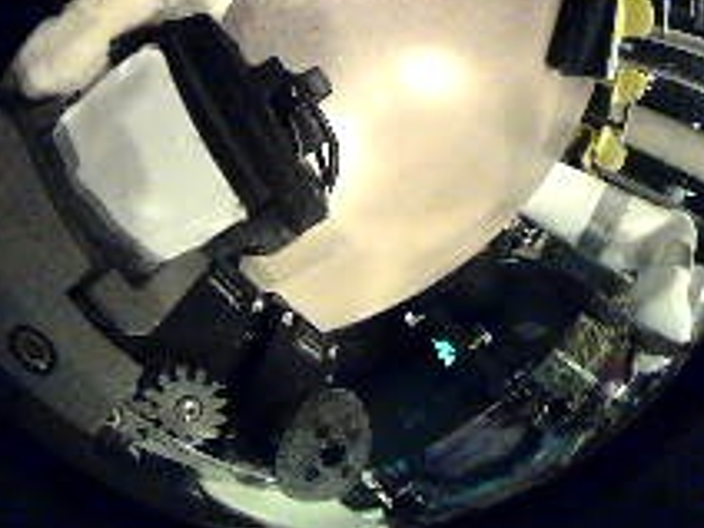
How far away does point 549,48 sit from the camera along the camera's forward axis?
0.098 metres

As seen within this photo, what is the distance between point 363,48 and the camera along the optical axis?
0.174 feet

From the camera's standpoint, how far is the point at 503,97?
0.102 metres

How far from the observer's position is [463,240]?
189 mm

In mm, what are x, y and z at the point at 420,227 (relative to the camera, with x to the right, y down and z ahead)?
(36, -17, 141)

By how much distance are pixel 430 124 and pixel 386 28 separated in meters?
0.045

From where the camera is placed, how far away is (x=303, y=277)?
0.413 ft

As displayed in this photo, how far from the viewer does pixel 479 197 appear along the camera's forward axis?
6.17 inches

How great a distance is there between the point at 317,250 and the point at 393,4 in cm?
9.9

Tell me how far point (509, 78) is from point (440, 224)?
0.291 feet

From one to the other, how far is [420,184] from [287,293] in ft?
0.264

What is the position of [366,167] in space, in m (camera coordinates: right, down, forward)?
(0.006, -0.034, 0.090)

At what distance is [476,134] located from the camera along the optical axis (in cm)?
10.9

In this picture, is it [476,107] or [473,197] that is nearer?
[476,107]

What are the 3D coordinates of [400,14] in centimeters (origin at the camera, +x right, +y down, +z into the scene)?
(1.8, -6.9, 4.8)

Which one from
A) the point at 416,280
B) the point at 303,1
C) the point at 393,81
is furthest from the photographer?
the point at 416,280

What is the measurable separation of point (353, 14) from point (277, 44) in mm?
24

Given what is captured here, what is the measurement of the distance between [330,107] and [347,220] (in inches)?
2.00

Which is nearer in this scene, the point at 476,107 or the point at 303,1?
the point at 303,1

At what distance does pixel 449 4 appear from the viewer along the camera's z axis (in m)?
0.052

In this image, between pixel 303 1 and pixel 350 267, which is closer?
pixel 303 1

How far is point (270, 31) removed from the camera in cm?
4.0

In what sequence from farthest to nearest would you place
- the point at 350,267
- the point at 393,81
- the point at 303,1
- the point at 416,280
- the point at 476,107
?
the point at 416,280, the point at 350,267, the point at 476,107, the point at 393,81, the point at 303,1
